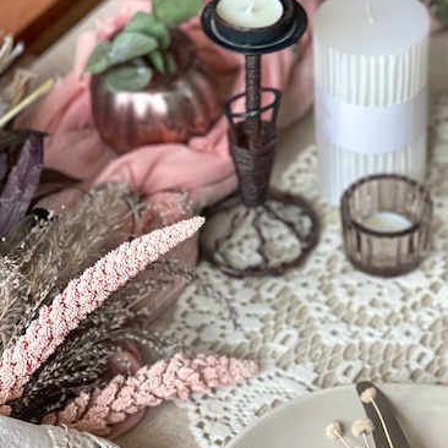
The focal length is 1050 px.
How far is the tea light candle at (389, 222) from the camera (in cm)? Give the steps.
Edge pixels: (361, 222), (412, 223)
Actual size ≈ 4.4 cm
Size in pixels = sqrt((412 - 361)^2 + (223 - 222)^2) = 51 px
Distance from the camera = focal length * actual size / size in pixels = 1050 * 4.4 / 51 = 90.6 cm
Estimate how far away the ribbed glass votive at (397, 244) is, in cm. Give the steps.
Edge pixels: (386, 174), (386, 277)
Actual size ≈ 8.8 cm
Size in pixels = 277 - 174 = 103 px
Distance from the camera = focal length * actual size / size in pixels = 1050 * 8.8 / 103 = 89.7 cm
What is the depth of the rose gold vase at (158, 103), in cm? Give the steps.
Edge pixels: (99, 136), (211, 74)
Actual size ≈ 11.1 cm
Size in pixels = sqrt((211 - 99)^2 + (136 - 74)^2) = 128 px
Distance from the camera = focal length * actual size / size in pixels = 1050 * 11.1 / 128 = 91.1 cm
